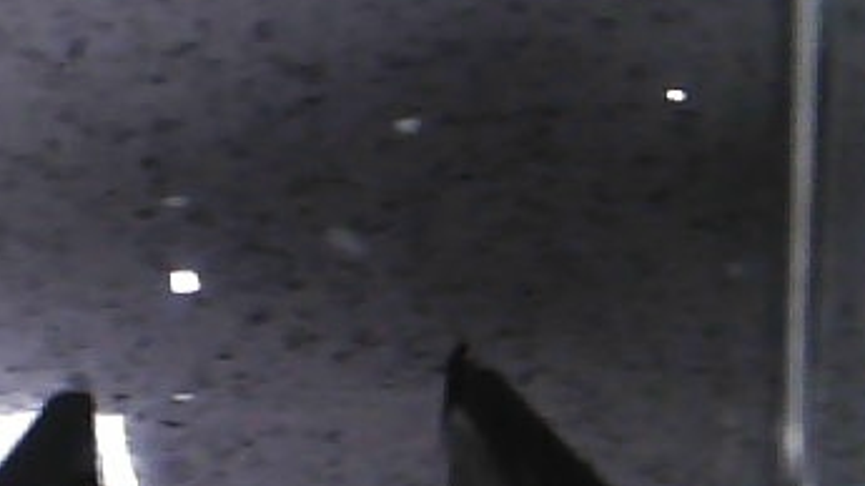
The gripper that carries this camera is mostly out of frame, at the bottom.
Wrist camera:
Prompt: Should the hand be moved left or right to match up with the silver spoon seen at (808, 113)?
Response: right

